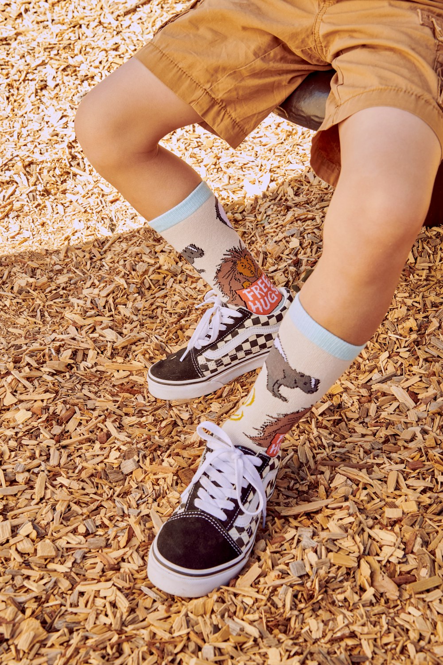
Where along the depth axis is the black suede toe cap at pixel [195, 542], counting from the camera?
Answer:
84.7 cm
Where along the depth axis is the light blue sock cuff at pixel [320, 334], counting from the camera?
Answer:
77.8 cm
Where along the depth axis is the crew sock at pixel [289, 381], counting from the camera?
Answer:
81.5 cm
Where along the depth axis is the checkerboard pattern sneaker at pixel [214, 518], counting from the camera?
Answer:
85.9 cm
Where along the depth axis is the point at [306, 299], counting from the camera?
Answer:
78.2 cm
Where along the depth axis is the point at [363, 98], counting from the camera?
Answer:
76.0 cm
